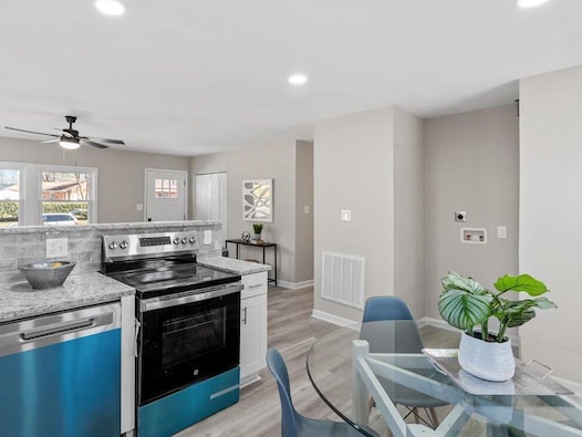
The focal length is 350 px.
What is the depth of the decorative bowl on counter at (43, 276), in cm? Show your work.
Opposite edges: (20, 271), (75, 263)
Real size ≈ 31.0 cm
Size in pixels = √((75 - 20)² + (271 - 263)²) = 56 px
Distance = focal length · real size / size in pixels = 350 · 31.0 / 56 = 193.8 cm
